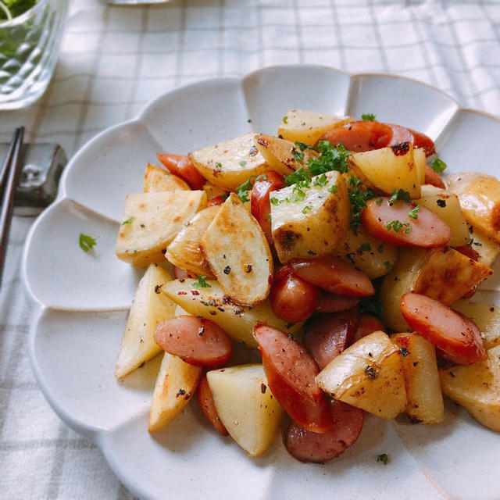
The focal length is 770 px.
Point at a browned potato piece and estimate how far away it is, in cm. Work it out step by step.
Position in the image: (238, 253)
Edges: (224, 201), (253, 305)
Apparent span = √((253 - 224)² + (305 - 201)²) = 108 px
True span ≈ 3.9 cm
Distance from the camera = focal length · true span / apparent span = 770 · 3.9 / 108 = 27.8 cm
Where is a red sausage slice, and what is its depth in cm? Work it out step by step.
Position in the image: (293, 378)
Edges: (262, 324), (323, 431)
Apparent span = √((323 - 262)² + (431 - 324)²) = 123 px
True span ≈ 4.2 cm
Distance from the camera = focal length · true span / apparent span = 770 · 4.2 / 123 = 26.3 cm
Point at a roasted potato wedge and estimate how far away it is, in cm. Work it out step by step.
Position in the image: (224, 309)
Edges: (162, 287), (298, 336)
Apparent span = √((298 - 162)² + (336 - 287)²) = 145 px
True span ≈ 5.3 cm
Distance from the camera = focal length · true span / apparent span = 770 · 5.3 / 145 = 28.1 cm
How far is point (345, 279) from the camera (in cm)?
27.5
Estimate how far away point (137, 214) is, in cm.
32.1
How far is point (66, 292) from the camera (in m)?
0.315
